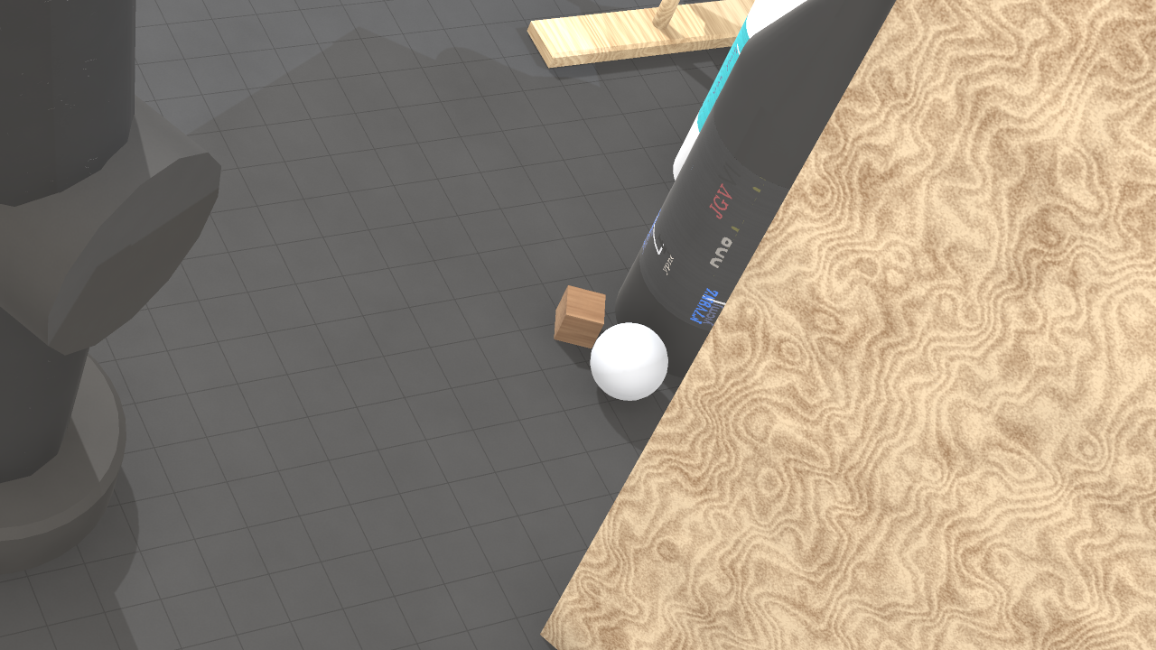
From this vantage point, how far off is the spot at (158, 477), in metres?
=> About 1.1 meters
Of the block seen at (580, 317) and the spot at (91, 78), which one is farther from the camera?
=> The block seen at (580, 317)
What's the difference between how far the spot at (528, 32) is and how far the spot at (875, 10) is from the camera, in metres?
=> About 0.3 meters
